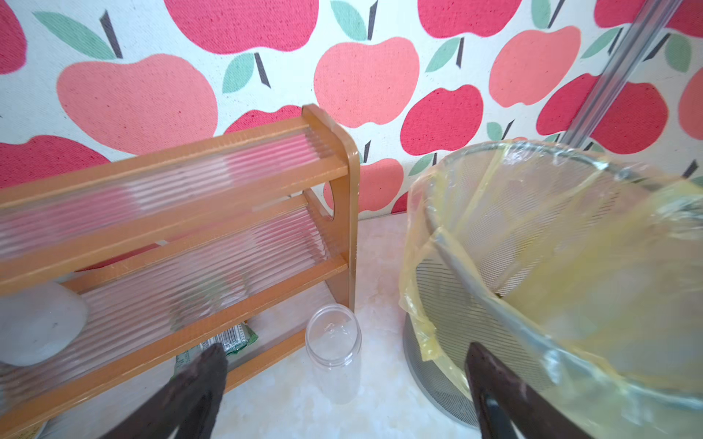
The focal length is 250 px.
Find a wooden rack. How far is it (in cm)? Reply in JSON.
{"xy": [206, 197], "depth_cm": 17.8}
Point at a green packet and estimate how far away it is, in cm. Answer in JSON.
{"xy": [238, 337], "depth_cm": 35.3}
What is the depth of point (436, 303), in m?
0.198
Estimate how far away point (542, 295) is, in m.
0.295
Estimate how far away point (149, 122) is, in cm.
36.6
